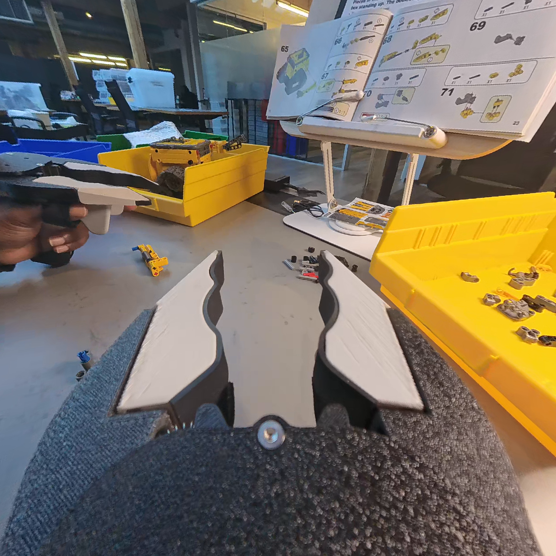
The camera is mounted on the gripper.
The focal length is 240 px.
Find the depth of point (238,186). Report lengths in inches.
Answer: roughly 20.3 in
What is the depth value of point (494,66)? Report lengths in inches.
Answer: roughly 9.7 in
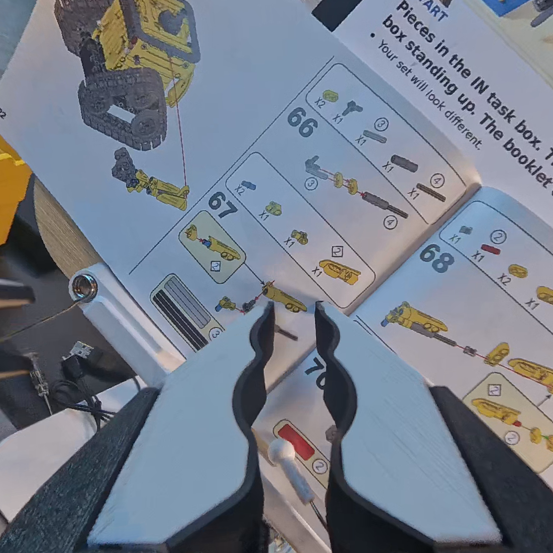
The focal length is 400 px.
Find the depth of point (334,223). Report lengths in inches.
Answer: roughly 5.9 in
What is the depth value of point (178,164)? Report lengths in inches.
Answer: roughly 6.7 in
